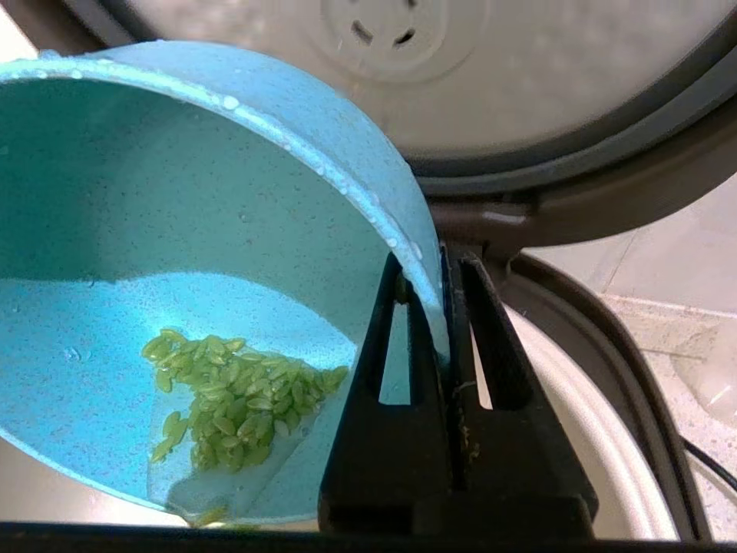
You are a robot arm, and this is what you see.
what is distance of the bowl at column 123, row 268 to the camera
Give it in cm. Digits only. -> 17.7
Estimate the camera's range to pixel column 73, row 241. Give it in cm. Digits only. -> 16.3
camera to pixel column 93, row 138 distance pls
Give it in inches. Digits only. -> 5.5
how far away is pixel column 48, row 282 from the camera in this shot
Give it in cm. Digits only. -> 16.4
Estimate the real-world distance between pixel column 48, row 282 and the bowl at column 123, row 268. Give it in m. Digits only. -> 0.023
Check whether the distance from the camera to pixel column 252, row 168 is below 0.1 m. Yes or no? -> No.
